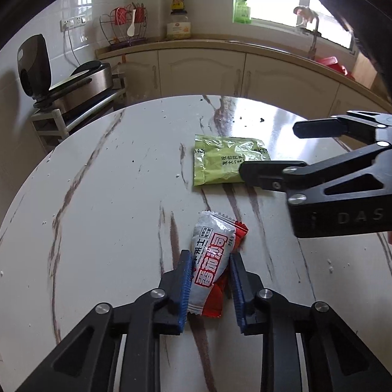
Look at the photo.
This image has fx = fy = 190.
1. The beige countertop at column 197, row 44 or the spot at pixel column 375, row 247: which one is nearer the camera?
the spot at pixel column 375, row 247
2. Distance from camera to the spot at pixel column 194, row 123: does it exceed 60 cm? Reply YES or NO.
NO
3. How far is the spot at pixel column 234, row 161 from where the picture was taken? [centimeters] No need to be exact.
about 24 cm
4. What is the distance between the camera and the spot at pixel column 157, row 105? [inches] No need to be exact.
about 15 in
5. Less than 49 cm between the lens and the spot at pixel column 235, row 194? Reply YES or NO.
YES
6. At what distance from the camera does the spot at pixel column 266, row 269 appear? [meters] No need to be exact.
about 0.16 m
